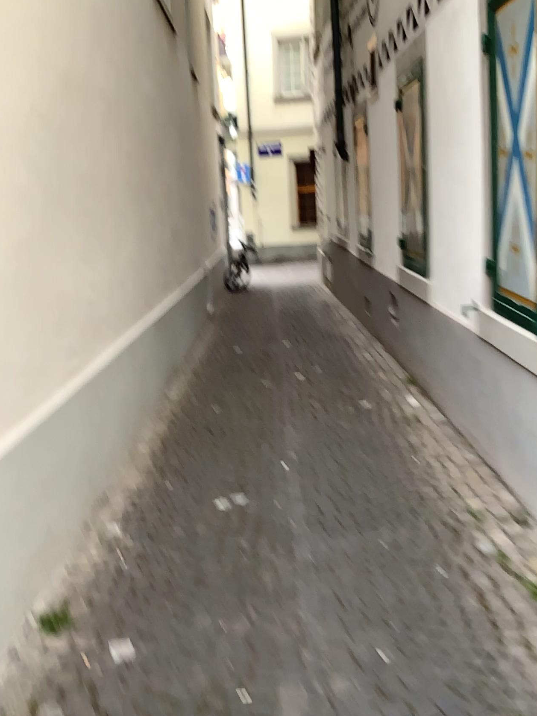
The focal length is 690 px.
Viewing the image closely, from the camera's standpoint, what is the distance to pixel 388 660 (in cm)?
230

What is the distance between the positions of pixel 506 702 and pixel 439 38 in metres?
3.70

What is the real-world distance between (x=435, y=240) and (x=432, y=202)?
0.26 meters

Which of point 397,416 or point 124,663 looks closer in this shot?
point 124,663

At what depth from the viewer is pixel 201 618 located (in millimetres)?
2596

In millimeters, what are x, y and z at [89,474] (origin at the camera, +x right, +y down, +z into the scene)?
(-894, 583, 3454)

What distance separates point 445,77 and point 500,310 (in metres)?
1.65

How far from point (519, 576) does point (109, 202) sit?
3.06m

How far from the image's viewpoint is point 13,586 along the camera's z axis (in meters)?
2.41

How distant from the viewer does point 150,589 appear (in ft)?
9.18

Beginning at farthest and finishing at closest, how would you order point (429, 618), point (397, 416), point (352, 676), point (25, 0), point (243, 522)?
point (397, 416)
point (243, 522)
point (25, 0)
point (429, 618)
point (352, 676)

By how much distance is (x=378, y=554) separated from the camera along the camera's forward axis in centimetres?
301

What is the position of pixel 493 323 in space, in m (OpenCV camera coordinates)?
(1.15, -0.17, 3.52)

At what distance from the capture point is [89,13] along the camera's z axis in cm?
391

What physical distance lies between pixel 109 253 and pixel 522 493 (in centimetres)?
267

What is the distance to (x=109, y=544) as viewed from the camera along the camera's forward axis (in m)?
3.18

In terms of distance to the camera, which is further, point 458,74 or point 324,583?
point 458,74

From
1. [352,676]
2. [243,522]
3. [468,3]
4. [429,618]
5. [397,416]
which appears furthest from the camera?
[397,416]

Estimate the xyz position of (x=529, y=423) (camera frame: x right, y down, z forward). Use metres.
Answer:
(1.16, 0.29, 3.08)

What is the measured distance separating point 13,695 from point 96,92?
3171 mm

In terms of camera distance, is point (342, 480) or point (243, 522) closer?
point (243, 522)

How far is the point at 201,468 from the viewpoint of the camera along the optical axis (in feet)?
13.7

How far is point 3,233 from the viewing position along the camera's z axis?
2537mm
